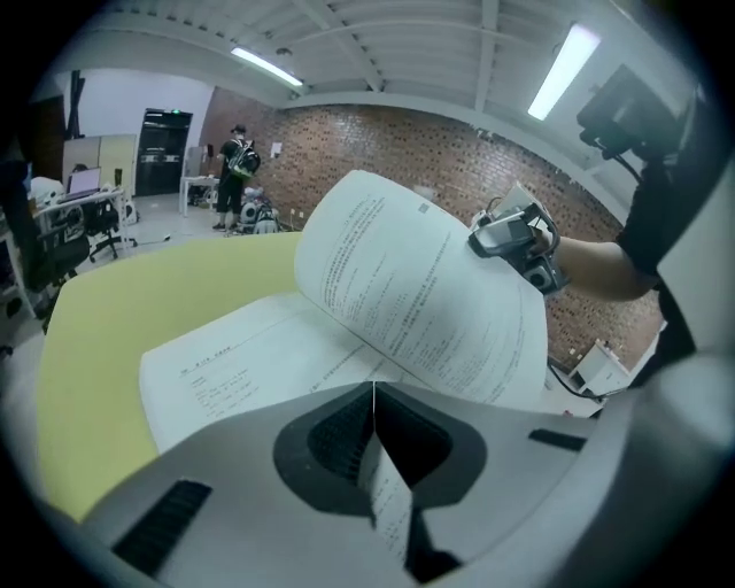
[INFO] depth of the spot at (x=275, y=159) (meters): 2.77
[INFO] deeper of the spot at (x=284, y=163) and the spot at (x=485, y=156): spot at (x=284, y=163)
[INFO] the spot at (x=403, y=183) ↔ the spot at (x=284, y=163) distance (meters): 2.47
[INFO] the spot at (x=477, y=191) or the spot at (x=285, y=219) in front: spot at (x=477, y=191)
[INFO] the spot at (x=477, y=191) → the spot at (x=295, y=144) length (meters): 3.26
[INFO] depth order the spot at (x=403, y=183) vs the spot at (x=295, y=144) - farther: spot at (x=295, y=144)
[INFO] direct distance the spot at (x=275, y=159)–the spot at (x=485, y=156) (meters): 3.78
